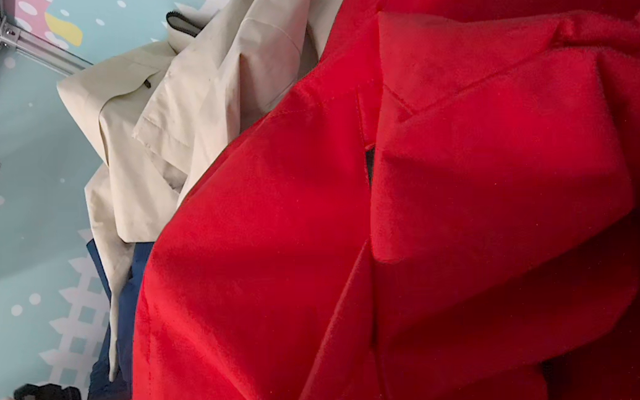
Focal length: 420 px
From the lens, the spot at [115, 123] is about 49cm away.
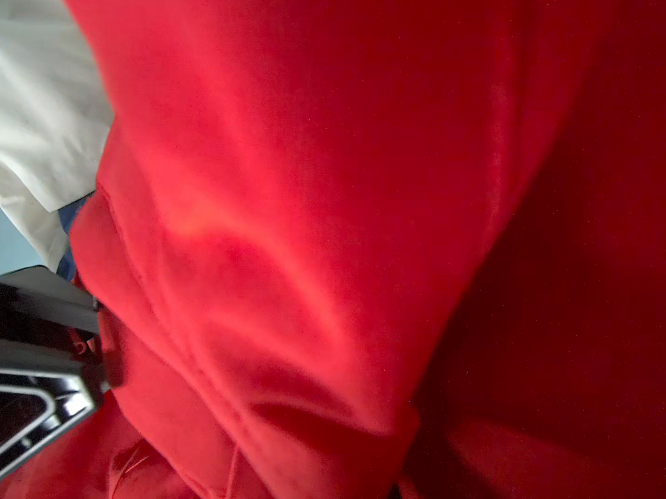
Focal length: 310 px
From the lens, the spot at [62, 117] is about 30cm away.
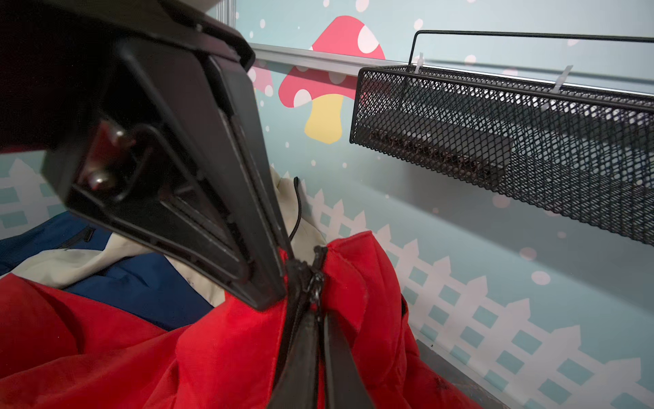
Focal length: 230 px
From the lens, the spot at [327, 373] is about 6cm away.
